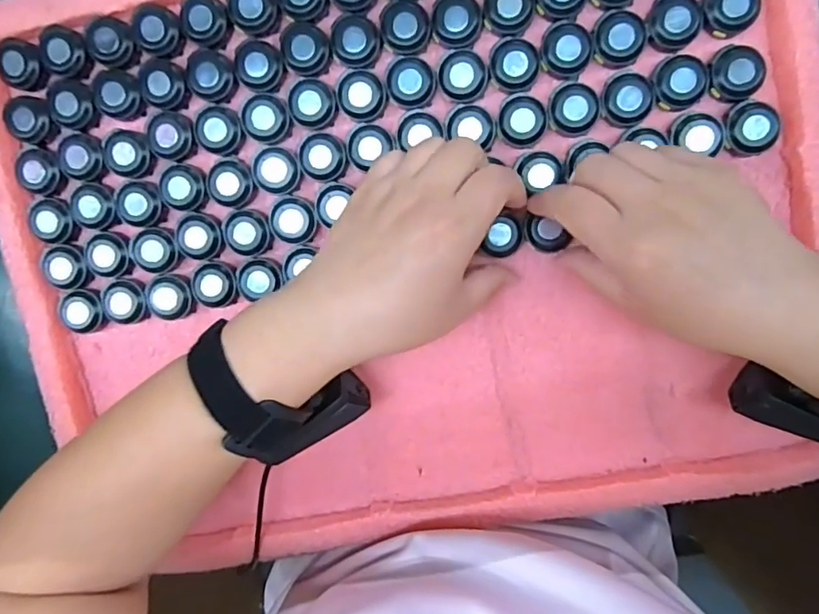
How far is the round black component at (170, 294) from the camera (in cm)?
34.3
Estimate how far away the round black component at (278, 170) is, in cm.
32.7
